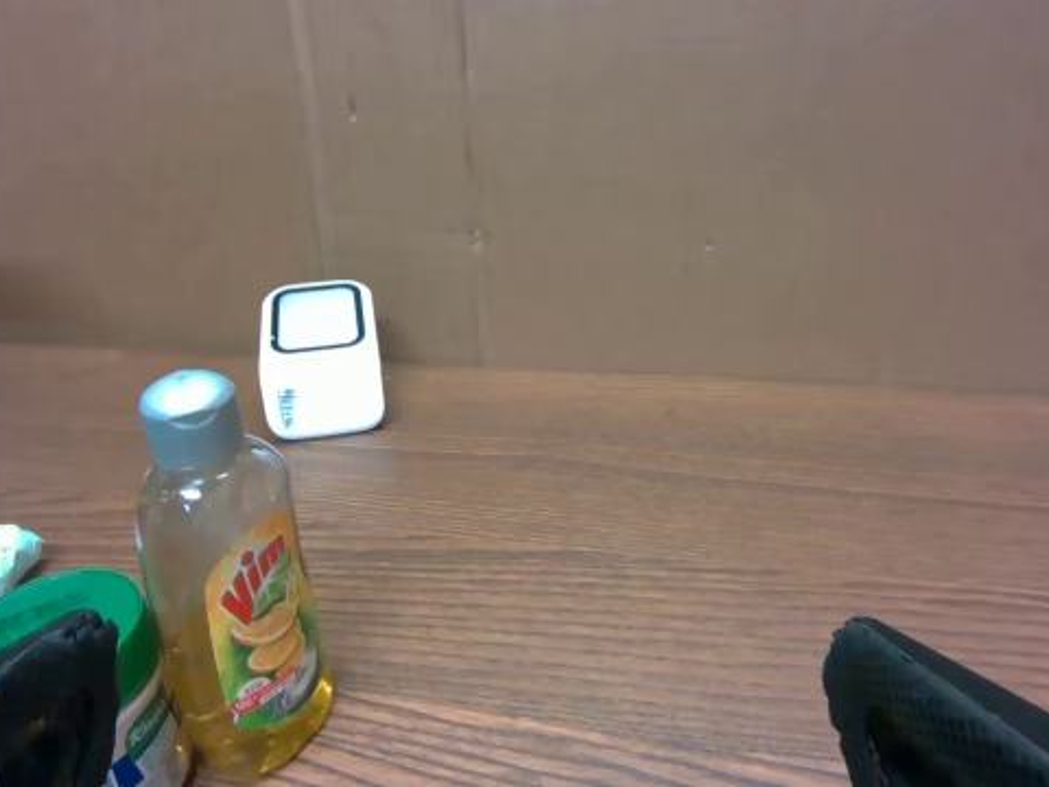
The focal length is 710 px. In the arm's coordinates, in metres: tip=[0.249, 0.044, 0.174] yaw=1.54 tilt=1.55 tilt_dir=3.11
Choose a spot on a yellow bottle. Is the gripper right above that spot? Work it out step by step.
Yellow bottle: at (230, 600)
Going straight down, the gripper lands: below the picture
Gap right in the picture ~ -0.097 m
Gap up in the picture ~ 0.123 m
Picture right, in the arm's axes = (cos(yaw), sin(yaw)) = (cos(1.54), sin(1.54)) = (0.031, 1.000)
Picture up, in the arm's axes = (-sin(yaw), cos(yaw)) = (-1.000, 0.031)
Move = gap right * picture right + gap up * picture up = -0.097 * (0.031, 1.000) + 0.123 * (-1.000, 0.031) = (-0.126, -0.093) m
New position = tip + move = (0.249, 0.044) + (-0.126, -0.093) = (0.123, -0.049) m
Length of the move = sqrt((-0.126)**2 + (-0.093)**2) = 0.157 m
Lined up (within 0.02 m)? 0.157 >= 0.02, so no
